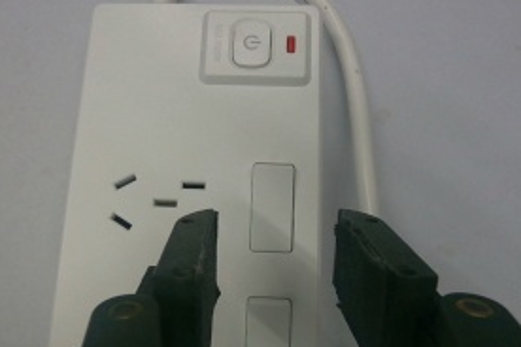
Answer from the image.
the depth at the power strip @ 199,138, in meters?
0.140 meters
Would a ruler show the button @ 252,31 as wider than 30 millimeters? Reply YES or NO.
NO
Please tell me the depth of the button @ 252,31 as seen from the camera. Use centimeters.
14.5 centimeters
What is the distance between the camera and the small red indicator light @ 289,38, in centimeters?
14.3 centimeters
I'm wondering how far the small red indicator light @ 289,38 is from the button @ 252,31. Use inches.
0.5 inches
